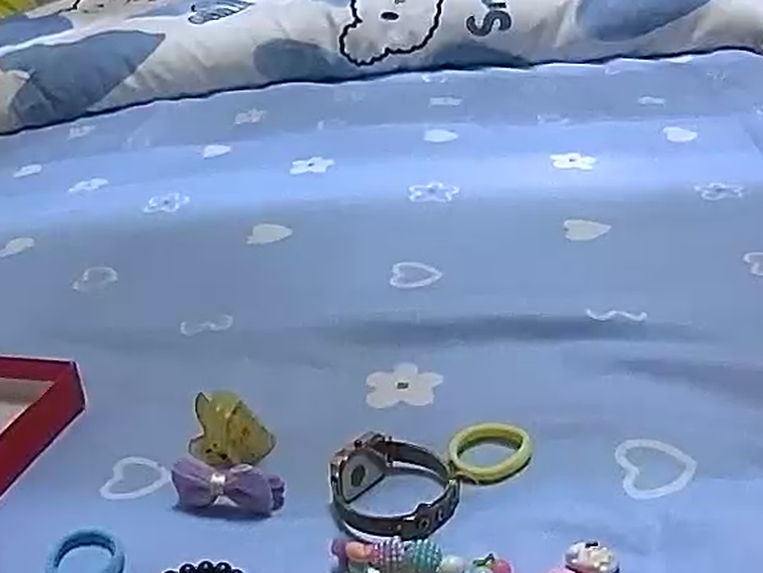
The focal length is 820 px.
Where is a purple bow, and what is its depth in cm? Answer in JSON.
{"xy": [204, 488], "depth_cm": 36.4}
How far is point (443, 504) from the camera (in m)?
0.340
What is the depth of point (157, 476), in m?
0.402
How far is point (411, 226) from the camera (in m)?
0.624
